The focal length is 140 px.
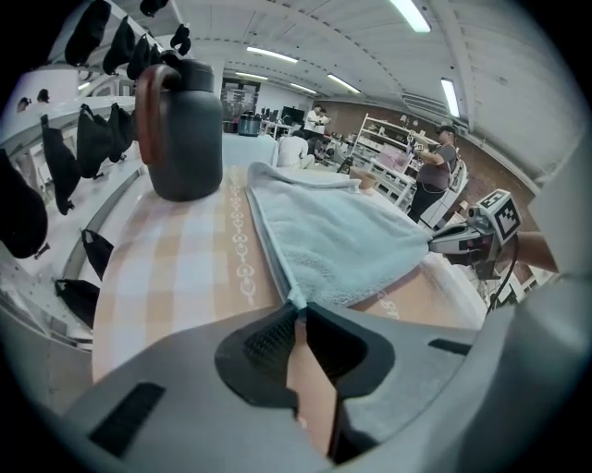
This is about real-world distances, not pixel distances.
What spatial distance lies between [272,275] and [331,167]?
4298 mm

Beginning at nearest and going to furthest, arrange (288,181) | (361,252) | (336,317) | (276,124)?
(336,317), (361,252), (288,181), (276,124)

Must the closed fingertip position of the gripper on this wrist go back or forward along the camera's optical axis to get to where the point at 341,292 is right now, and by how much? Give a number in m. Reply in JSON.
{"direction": "forward", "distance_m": 0.030}

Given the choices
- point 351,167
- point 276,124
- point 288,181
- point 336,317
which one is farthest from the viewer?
point 276,124

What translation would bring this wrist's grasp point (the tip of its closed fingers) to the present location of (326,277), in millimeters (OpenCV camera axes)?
(24, -6, 37)

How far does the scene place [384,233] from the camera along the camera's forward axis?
0.766 feet

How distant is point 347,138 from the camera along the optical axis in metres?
4.322

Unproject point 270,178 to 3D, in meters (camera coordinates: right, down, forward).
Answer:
(-0.055, -0.116, 0.279)

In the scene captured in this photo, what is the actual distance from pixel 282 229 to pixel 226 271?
0.289 ft

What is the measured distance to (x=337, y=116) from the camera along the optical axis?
4.312 meters

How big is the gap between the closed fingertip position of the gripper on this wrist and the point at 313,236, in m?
0.095

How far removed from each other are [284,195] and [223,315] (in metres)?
0.210

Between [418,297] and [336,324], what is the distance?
19.4cm

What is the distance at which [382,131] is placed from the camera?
3.279 meters

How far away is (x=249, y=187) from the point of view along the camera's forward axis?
26.9cm

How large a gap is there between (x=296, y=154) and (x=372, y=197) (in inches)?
67.56

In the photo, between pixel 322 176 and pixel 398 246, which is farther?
pixel 322 176

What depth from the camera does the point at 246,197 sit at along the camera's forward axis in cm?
25.3

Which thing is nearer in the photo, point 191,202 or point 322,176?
point 191,202

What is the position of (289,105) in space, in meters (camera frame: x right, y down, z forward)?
(-0.316, -5.145, 4.406)

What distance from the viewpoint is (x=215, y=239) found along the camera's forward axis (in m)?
0.165

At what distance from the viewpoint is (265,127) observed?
4.336m

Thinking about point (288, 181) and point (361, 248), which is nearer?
point (361, 248)

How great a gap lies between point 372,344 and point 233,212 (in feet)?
0.745

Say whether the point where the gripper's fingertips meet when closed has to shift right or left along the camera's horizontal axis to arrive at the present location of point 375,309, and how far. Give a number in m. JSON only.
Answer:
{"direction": "right", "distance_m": 0.086}

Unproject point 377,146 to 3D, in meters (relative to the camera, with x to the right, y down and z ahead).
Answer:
(2.485, -2.700, 3.522)

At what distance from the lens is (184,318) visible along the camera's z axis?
9.4 centimetres
